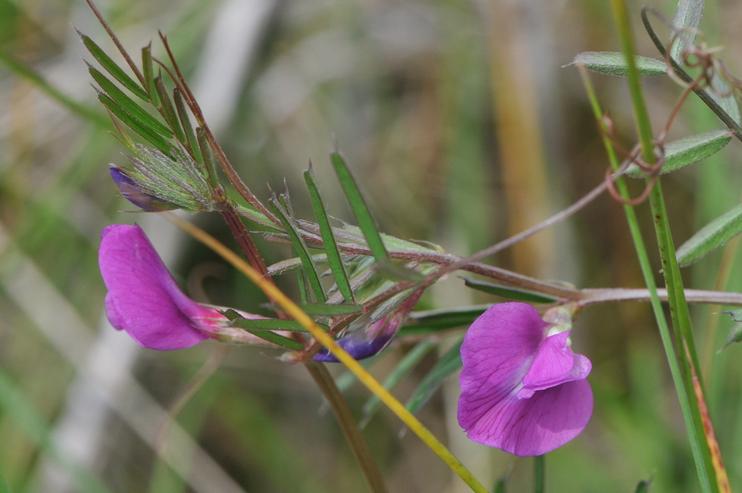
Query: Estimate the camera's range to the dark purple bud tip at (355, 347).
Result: 4.1 in.
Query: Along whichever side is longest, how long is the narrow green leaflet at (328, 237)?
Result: 0.6 in.
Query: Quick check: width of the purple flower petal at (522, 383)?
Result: 0.6 in.
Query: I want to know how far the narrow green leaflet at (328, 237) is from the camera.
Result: 3.7 in.
